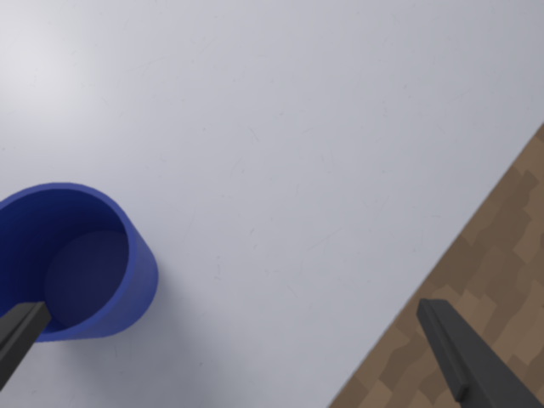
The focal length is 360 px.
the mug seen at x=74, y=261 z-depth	0.22 meters
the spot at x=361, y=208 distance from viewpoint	0.27 meters
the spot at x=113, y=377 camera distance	0.20 meters
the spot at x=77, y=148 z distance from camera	0.24 meters
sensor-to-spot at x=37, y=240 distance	0.19 meters
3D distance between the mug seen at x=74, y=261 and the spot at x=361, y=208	0.19 meters
